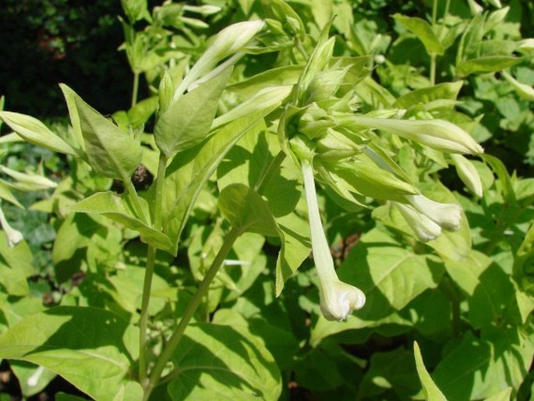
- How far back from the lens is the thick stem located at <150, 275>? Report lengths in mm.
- It's about 259 millimeters away.
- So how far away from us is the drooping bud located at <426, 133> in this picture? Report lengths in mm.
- Looks like 231 millimeters.
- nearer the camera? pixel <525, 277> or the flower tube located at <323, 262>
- The flower tube located at <323, 262>, by the look of it.
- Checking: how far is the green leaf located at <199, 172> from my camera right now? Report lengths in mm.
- The camera is 242 millimeters from the green leaf located at <199, 172>.
